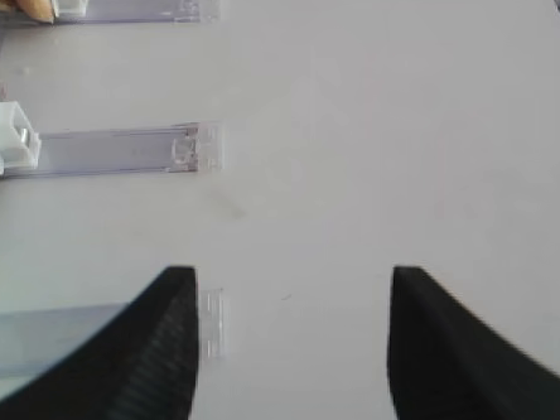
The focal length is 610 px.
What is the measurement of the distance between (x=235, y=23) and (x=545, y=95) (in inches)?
9.46

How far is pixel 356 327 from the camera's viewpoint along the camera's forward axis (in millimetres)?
341

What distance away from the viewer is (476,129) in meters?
0.423

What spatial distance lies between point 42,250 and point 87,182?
0.053 m

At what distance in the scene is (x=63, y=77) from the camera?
446 mm

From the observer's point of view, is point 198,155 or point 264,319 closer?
point 264,319

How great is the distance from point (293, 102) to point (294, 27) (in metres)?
0.083

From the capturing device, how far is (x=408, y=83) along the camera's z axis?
446 millimetres

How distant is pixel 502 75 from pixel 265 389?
0.289 meters

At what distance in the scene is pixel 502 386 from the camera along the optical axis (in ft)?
0.251

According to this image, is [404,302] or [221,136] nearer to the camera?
[404,302]

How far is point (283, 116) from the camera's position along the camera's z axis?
1.404 ft

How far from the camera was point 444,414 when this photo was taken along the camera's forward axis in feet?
0.284

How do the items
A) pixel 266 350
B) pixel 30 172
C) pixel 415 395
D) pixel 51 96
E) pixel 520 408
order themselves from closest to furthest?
pixel 520 408, pixel 415 395, pixel 266 350, pixel 30 172, pixel 51 96

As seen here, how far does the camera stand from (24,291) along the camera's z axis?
35.0 cm

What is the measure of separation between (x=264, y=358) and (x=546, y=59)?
12.33 inches

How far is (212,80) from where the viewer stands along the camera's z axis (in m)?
0.447

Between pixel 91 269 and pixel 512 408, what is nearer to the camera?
pixel 512 408

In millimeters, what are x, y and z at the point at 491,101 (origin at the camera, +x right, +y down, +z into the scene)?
(152, -78, 437)

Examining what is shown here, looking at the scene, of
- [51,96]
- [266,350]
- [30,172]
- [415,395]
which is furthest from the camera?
[51,96]

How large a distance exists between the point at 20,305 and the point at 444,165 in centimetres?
27.0

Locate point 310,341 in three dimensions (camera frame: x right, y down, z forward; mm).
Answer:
(17, 71, 336)

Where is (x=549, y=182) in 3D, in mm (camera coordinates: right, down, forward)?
(175, -18, 398)
